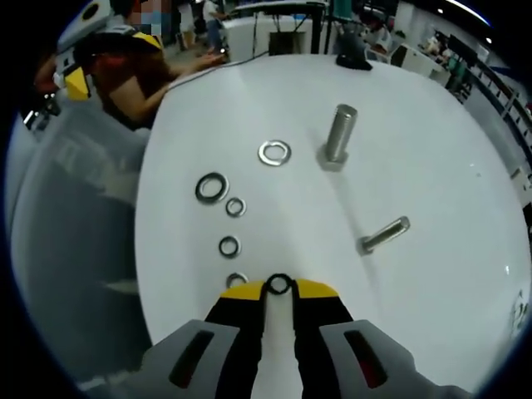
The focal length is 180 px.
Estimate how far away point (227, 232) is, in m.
0.149
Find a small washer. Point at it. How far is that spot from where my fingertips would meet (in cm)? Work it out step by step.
Where the fingertips would meet: at (277, 283), depth ≈ 12.5 cm
Small washer: at (272, 143), depth ≈ 19.2 cm
Ahead = object depth − fingertip depth = 19.2 − 12.5 = 6.7 cm
Right of the fingertips ≈ -0.4 cm
Down from the fingertips ≈ -12.9 cm
Straight-line distance = √(ahead² + right² + down²) = √(6.7² + (-0.4)² + (-12.9)²) = 14.5 cm
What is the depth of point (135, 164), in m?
0.203
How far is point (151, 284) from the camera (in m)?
0.128
